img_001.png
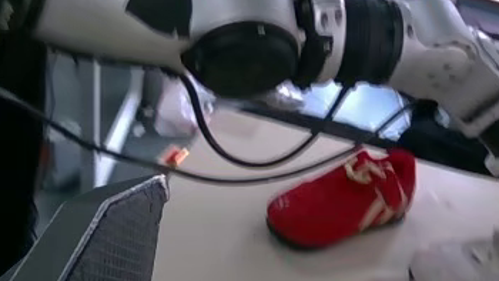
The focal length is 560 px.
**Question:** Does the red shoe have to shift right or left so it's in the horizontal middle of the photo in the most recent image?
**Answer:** left

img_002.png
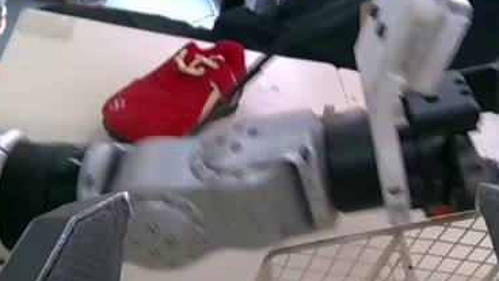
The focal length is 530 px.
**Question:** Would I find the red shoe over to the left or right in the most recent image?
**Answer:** left

